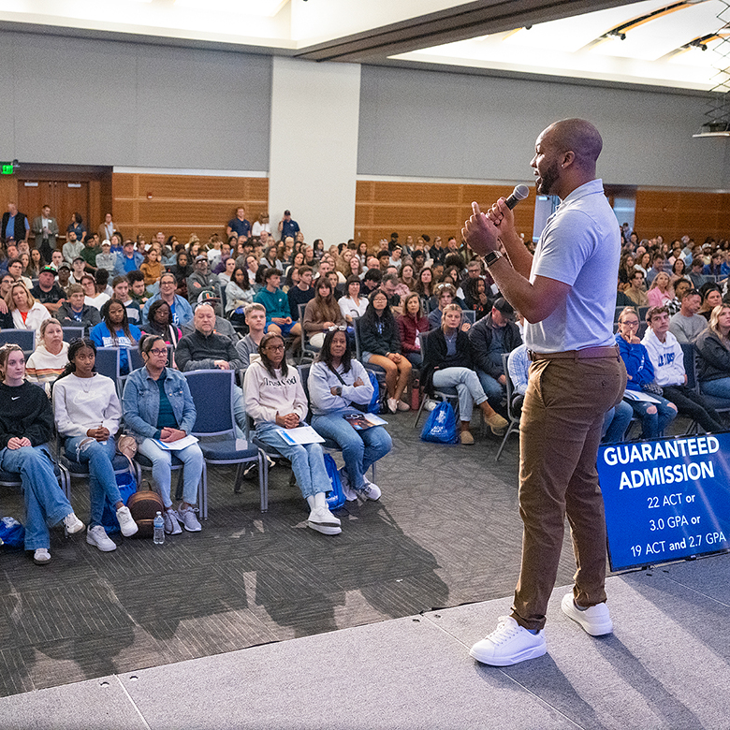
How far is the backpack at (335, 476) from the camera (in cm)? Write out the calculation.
Edges: (325, 453), (338, 509)
Real size ≈ 37.7 cm
Size in the image = sqrt((338 - 325)^2 + (509 - 453)^2) = 57 px
Focal length ≈ 840 px
Distance from the camera = focal length * real size / size in the image = 840 * 37.7 / 57 = 555.6 cm
